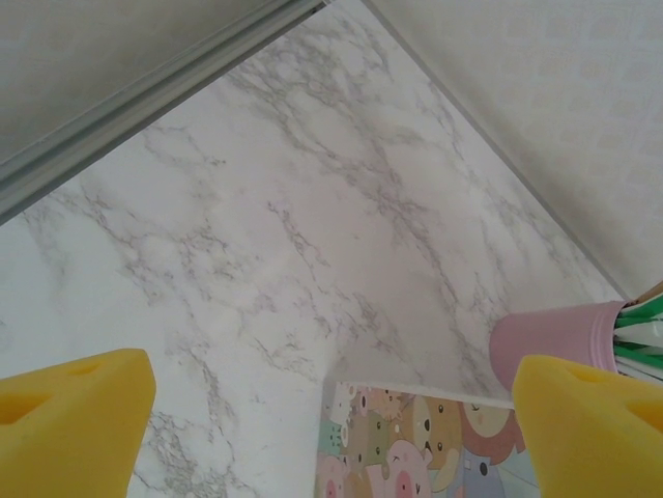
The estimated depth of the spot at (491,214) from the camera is 57.8cm.
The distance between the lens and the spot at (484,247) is 55.7cm.
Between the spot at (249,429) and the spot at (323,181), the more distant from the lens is the spot at (323,181).
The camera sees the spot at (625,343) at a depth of 37.8cm.
